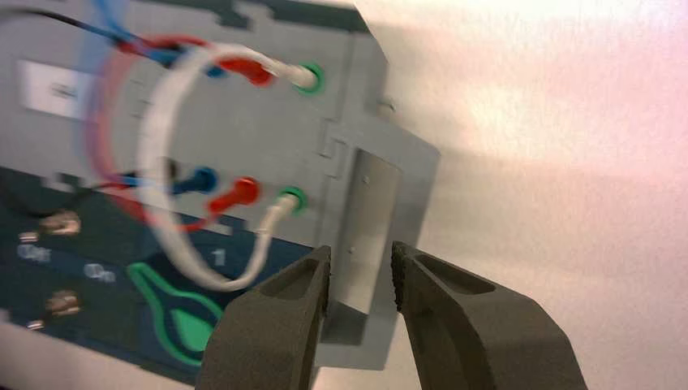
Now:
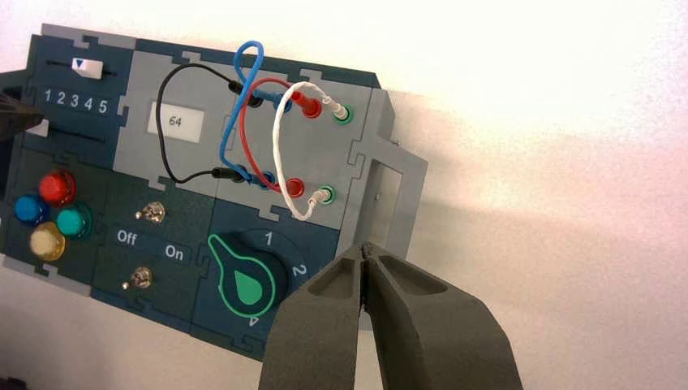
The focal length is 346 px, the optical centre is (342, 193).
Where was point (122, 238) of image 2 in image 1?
[25, 254]
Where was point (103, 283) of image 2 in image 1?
[21, 307]
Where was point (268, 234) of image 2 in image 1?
[220, 251]
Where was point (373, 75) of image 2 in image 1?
[354, 12]
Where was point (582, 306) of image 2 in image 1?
[618, 303]
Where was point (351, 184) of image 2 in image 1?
[328, 185]
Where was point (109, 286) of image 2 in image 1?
[30, 311]
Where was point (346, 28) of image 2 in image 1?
out of view
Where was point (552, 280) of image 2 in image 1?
[585, 274]
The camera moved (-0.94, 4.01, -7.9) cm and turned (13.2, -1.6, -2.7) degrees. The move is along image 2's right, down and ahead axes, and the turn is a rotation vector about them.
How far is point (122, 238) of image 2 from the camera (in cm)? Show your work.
Match in image 1: (25, 254)
Lens distortion: small
Corrected for the turn = (25, 254) rotated by (-13.2, 1.6, 2.7) degrees = (18, 322)
Disparity in x = 18 - 122 = -104 px
Pixels from centre = 18 - 342 = -324 px
Depth = (focal length * move right - pixels from centre * move ahead) / disparity = (346 * (-0.94) - (-324) * (-7.9)) / (-104) = (-325.24 - 2559.6) / (-104) = -2884.84 / (-104) = 27.7 cm
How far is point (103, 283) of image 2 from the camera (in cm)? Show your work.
Match in image 1: (21, 307)
Lens distortion: small
Corrected for the turn = (21, 307) rotated by (-13.2, 1.6, 2.7) degrees = (-1, 383)
Disparity in x = -1 - 103 = -104 px
Pixels from centre = -1 - 342 = -343 px
Depth = (focal length * move right - pixels from centre * move ahead) / disparity = (346 * (-0.94) - (-343) * (-7.9)) / (-104) = (-325.24 - 2709.7) / (-104) = -3034.94 / (-104) = 29.2 cm
